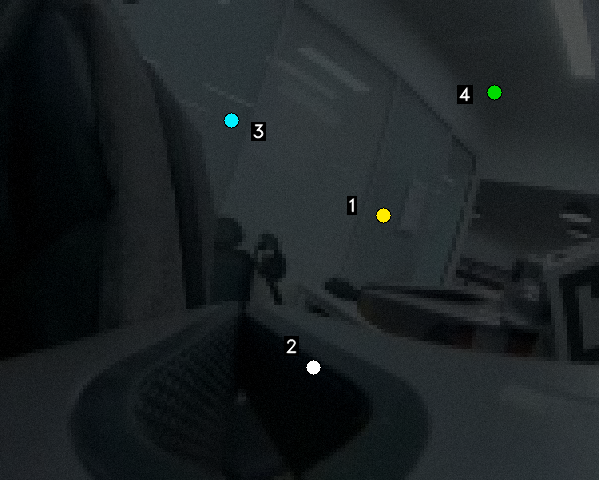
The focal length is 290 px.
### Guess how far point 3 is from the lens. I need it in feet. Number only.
4

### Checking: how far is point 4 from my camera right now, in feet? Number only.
10

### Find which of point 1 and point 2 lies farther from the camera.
point 1

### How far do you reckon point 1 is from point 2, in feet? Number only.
8

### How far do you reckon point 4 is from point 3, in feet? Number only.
11

